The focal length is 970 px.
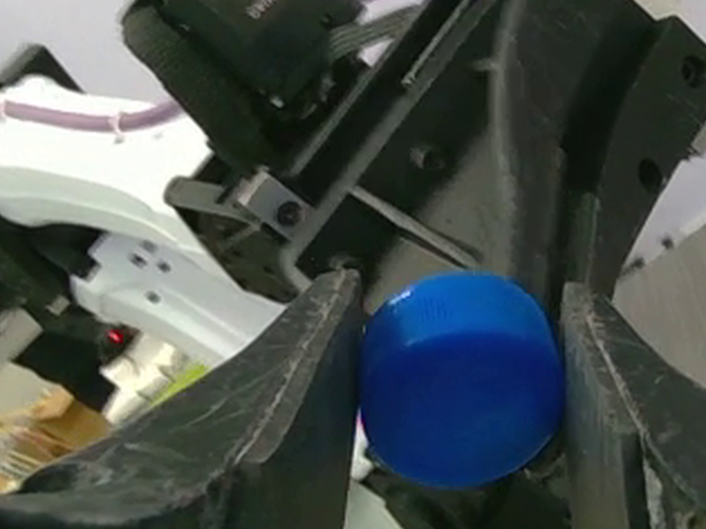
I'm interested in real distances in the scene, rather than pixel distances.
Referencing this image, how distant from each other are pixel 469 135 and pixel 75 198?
0.294 m

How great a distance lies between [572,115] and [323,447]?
10.7cm

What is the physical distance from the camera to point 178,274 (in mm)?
545

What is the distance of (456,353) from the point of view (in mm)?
130

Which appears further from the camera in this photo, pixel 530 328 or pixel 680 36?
pixel 680 36

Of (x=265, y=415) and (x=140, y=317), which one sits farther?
(x=140, y=317)

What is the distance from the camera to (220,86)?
286mm

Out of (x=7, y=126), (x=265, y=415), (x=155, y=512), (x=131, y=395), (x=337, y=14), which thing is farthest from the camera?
(x=131, y=395)

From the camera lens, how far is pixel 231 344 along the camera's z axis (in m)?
0.560

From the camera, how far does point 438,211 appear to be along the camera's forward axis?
0.206m

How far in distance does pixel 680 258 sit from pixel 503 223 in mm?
594

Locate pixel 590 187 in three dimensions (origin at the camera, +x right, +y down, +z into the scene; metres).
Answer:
(0.047, -0.015, 0.188)

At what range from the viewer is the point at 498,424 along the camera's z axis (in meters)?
0.136

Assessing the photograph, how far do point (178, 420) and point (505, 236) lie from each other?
0.289ft

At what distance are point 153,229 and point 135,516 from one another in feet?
1.280

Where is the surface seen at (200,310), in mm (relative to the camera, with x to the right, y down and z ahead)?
(-82, 24, 555)

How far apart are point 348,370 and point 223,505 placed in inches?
2.36

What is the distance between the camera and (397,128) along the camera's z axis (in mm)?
207

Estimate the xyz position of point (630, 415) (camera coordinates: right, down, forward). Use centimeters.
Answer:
(2.6, 1.4, 8.9)

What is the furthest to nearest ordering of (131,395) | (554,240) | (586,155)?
(131,395) → (586,155) → (554,240)

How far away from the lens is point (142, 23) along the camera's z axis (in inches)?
11.02

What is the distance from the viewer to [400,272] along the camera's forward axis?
0.203 meters

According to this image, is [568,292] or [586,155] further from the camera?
[586,155]
